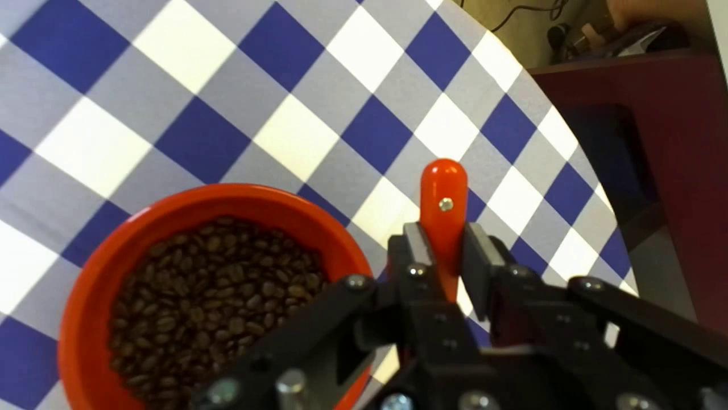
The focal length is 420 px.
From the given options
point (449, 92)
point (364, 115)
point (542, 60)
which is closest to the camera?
point (364, 115)

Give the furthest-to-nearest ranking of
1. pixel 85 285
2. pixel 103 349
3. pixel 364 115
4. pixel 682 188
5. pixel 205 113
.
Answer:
pixel 682 188 > pixel 364 115 > pixel 205 113 > pixel 103 349 > pixel 85 285

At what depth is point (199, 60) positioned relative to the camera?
260 mm

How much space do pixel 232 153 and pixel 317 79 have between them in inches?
3.02

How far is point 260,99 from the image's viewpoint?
10.84 inches

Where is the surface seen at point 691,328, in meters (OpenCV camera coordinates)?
(0.081, 0.031, 0.103)

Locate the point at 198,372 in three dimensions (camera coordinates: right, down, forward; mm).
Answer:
(-99, 100, 250)

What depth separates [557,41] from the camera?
1.316 meters

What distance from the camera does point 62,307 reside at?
0.244 m

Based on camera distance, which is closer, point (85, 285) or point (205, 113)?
point (85, 285)

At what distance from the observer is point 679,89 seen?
56.1 cm

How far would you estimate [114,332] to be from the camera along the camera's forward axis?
9.27 inches

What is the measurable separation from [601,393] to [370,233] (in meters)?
0.239

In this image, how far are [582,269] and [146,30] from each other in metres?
0.394

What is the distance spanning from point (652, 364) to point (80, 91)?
11.40 inches

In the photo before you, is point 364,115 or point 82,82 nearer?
point 82,82

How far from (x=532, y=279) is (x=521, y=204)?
0.809 ft

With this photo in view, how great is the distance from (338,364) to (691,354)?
0.279 ft

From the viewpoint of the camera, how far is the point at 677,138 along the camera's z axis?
604 millimetres

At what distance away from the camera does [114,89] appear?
0.803 feet

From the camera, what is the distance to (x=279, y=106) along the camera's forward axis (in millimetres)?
280

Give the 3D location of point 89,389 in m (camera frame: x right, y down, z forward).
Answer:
(-0.132, 0.089, 0.202)

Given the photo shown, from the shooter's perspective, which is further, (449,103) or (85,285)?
(449,103)
